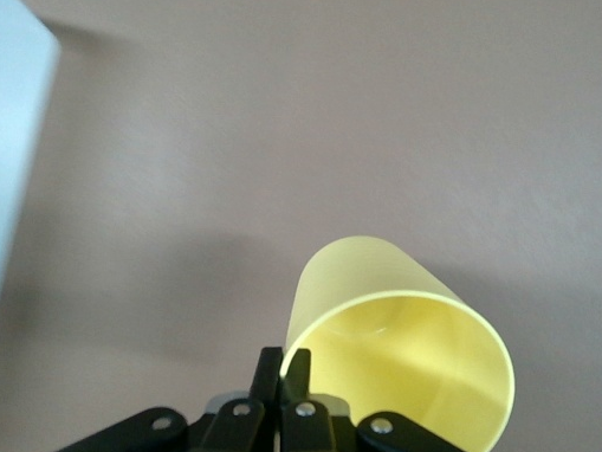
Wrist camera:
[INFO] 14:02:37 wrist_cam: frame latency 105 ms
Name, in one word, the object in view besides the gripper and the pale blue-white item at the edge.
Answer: Cup
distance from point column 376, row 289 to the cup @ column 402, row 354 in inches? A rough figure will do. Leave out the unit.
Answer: 4
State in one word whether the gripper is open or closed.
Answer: Closed
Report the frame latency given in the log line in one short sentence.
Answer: The frame latency is 105 ms.
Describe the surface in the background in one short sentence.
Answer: It is a plain, smooth, greyish-beige surface with soft shadows on it.
